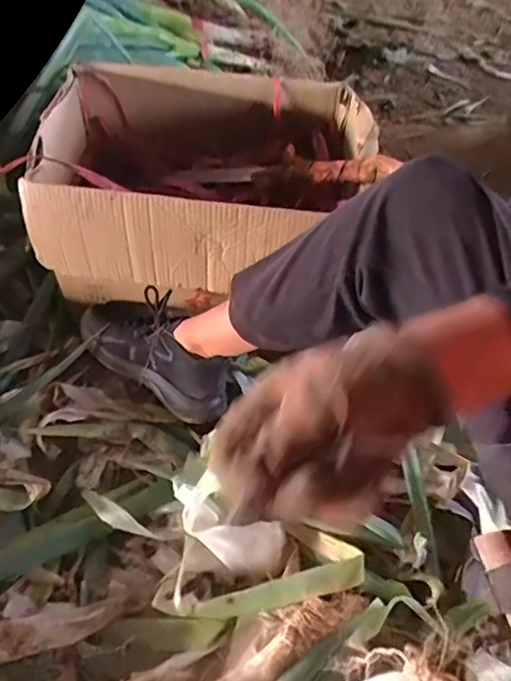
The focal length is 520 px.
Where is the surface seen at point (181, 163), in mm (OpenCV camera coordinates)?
(-132, -313, 922)

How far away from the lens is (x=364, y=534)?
0.596m

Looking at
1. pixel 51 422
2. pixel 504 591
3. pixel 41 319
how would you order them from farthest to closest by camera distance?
1. pixel 41 319
2. pixel 51 422
3. pixel 504 591

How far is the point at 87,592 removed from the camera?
602 mm

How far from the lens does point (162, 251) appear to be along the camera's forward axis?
66.3 centimetres

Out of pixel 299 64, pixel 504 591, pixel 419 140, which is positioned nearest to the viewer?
pixel 504 591

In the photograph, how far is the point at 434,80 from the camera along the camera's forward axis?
1479 millimetres

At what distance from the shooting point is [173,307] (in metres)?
0.790

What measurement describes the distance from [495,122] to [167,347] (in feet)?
3.635

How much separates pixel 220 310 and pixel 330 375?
429 mm

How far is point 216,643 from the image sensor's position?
1.765ft

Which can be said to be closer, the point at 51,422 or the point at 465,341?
the point at 465,341

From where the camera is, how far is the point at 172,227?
0.637 meters

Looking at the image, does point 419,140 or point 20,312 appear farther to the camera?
point 419,140

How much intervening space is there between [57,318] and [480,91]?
130.0cm

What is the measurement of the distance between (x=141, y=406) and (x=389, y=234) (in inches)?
17.61

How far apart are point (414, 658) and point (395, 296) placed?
290 millimetres

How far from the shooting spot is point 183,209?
618 mm

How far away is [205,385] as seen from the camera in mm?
697

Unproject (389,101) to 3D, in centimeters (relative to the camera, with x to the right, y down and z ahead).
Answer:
(35.1, -62.5, 136.1)

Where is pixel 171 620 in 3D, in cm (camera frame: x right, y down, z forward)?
(-9.0, 29.9, 55.7)

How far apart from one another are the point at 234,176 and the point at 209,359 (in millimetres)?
305

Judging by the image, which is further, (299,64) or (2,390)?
(299,64)
